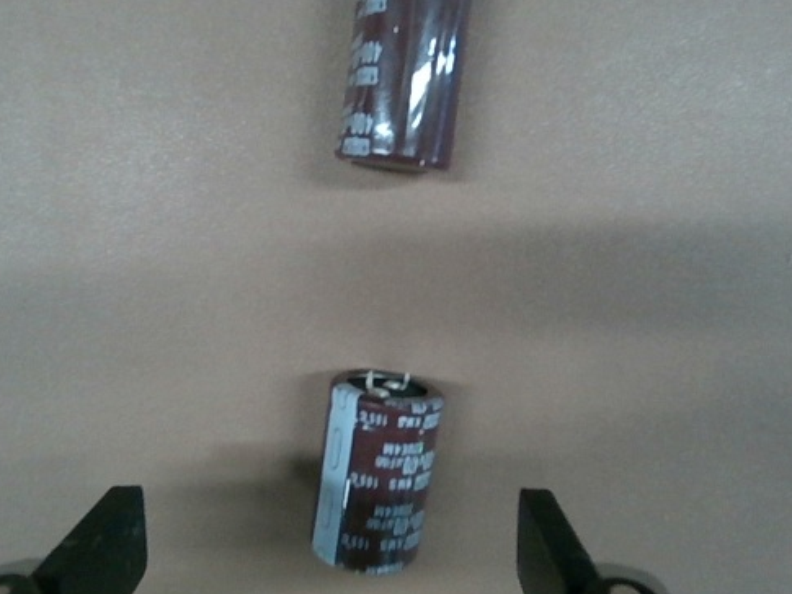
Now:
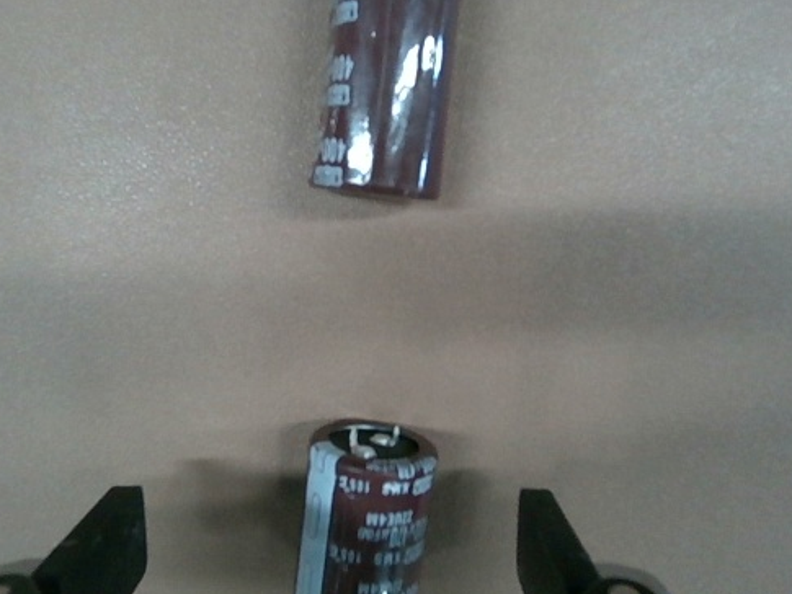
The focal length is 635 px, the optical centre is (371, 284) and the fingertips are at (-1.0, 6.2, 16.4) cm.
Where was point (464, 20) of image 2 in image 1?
[473, 14]
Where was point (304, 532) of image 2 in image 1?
[325, 465]
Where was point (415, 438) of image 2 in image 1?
[423, 385]
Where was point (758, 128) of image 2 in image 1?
[723, 117]
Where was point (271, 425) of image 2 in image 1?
[291, 374]
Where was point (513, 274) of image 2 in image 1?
[510, 242]
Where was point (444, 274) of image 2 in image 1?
[450, 240]
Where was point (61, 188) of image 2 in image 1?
[103, 156]
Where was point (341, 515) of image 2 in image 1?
[361, 446]
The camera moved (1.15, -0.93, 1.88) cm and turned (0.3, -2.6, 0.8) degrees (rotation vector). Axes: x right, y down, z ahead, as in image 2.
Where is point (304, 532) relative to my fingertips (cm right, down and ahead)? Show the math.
Same point in image 1: (325, 465)
Lens distortion: small
With the camera's turn undone = (325, 465) rotated by (-0.3, 2.6, -0.8) degrees = (356, 469)
Parallax in y = 469 − 532 = -63 px
Pixels from centre = 469 − 284 = 185 px
Depth = (focal length × move down − pixels from centre × move ahead) / parallax = (635 × (-0.93) − 185 × 1.88) / (-63) = (-590.55 − 347.8) / (-63) = -938.35 / (-63) = 14.9 cm
Right of the camera = (x − centre x) × depth / focal length = (304 − 371) × 14.9 / 635 = -1.6 cm
Down from the camera = (y − centre y) × depth / focal length = (532 − 284) × 14.9 / 635 = 5.8 cm
From the fingertips = (right, down, depth) − fingertips = (-1.6, 5.8, 14.9) − (-1.0, 6.2, 16.4) = (-0.6, -0.4, -1.5) cm
Between the fingers? yes
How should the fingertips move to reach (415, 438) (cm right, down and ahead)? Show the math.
Same point in image 1: (423, 385)
Lens distortion: small
With the camera's turn undone = (423, 385) rotated by (-0.3, 2.6, -0.8) degrees = (454, 388)
Parallax in y = 388 − 438 = -50 px
Pixels from centre = 388 − 284 = 104 px
Depth = (focal length × move down − pixels from centre × move ahead) / parallax = (635 × (-0.93) − 104 × 1.88) / (-50) = (-590.55 − 195.52) / (-50) = -786.07 / (-50) = 15.7 cm
Right of the camera = (x − centre x) × depth / focal length = (415 − 371) × 15.7 / 635 = 1.1 cm
Down from the camera = (y − centre y) × depth / focal length = (438 − 284) × 15.7 / 635 = 3.8 cm
From the fingertips = (right, down, depth) − fingertips = (1.1, 3.8, 15.7) − (-1.0, 6.2, 16.4) = (2.1, -2.4, -0.7) cm
Between the fingers? no
